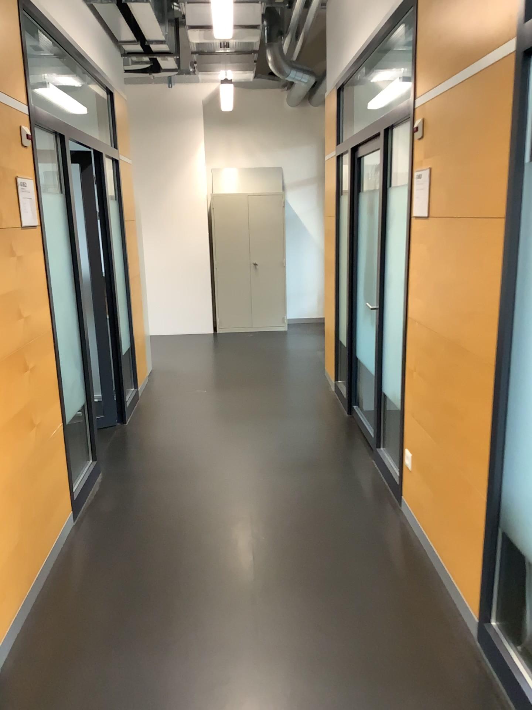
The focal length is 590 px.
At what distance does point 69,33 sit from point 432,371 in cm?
295

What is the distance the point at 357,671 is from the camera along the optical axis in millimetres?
2115

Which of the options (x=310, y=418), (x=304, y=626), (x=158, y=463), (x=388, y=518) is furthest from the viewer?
(x=310, y=418)

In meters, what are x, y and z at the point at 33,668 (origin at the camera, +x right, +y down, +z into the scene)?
(-0.84, 1.17, 2.15)

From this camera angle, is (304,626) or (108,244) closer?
(304,626)

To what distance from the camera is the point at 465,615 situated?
2.36 metres

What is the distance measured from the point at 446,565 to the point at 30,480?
5.99ft

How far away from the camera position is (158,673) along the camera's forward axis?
2.12m

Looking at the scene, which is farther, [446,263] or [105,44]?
[105,44]

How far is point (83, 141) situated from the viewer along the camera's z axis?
377 centimetres

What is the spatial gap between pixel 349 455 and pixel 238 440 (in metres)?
0.81

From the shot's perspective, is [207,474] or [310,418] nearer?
[207,474]

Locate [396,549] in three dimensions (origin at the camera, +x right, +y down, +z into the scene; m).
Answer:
(0.64, 0.98, 2.87)

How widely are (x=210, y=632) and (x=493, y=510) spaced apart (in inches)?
46.6

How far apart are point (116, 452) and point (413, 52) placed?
9.98 ft

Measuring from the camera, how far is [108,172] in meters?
4.36

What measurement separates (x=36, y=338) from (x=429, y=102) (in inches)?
78.4

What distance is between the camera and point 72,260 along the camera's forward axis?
3615mm

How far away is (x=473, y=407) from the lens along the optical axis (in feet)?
7.23

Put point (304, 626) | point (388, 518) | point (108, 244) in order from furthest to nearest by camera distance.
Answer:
point (108, 244) > point (388, 518) > point (304, 626)

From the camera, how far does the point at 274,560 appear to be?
2.81m

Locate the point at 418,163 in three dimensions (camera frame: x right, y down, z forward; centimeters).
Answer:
(71, -85, 273)

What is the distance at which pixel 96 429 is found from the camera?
176 inches
